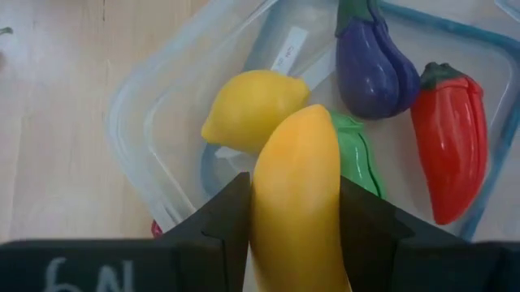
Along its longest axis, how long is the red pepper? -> Somewhere around 79 mm.
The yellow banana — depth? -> Somewhere near 82 mm.
